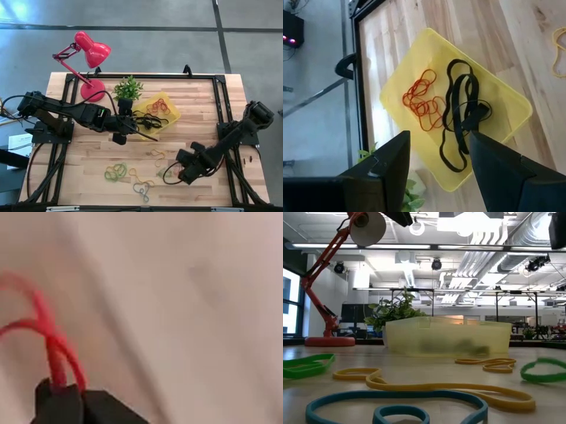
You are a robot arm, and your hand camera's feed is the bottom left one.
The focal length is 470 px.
What distance separates the point at (119, 257) from the camera? Tell me briefly.
=> The point at (119, 257) lies at roughly 0.159m from the camera.
Report the depth value at the point at (216, 224). Tell me briefly.
=> The distance from the camera to the point at (216, 224) is 0.167m.
Judge whether the point at (109, 241) lies more than 0.34m away from the camera. Yes or no?
=> no
How far does the point at (221, 337) lie from the point of view of this shot? Tell me briefly.
=> Seen from the camera, the point at (221, 337) lies at a depth of 0.170m.
I need the actual distance from the point at (176, 288) to the point at (216, 224), not the on-screen one. Tell me briefly.
=> The segment joining the point at (176, 288) and the point at (216, 224) has a length of 0.025m.
